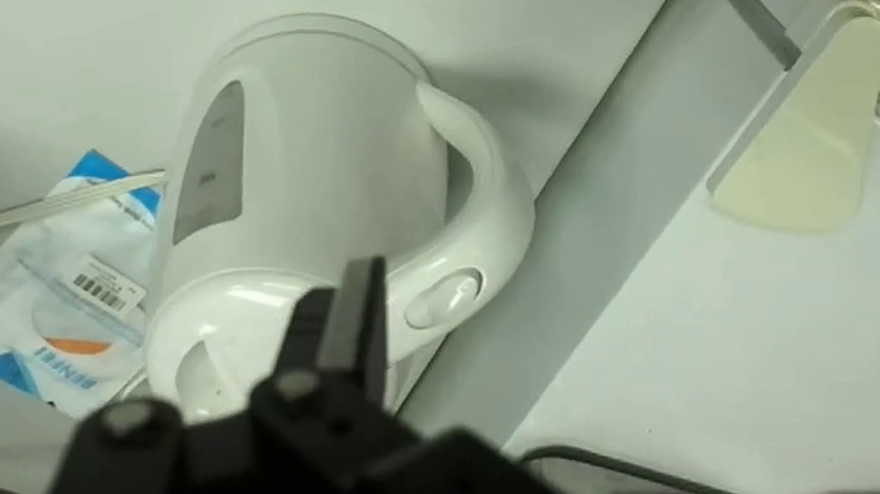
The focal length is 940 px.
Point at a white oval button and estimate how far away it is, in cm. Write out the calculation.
Pixel: (443, 300)
Edges: (409, 324), (480, 276)
Size in pixels = √((480 − 409)² + (324 − 276)²) = 86 px
Real size ≈ 3.6 cm
Depth = focal length × real size ÷ size in pixels = 940 × 3.6 ÷ 86 = 39.3 cm
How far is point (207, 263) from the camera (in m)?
0.40
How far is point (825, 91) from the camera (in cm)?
41.4
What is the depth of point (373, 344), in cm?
13.5
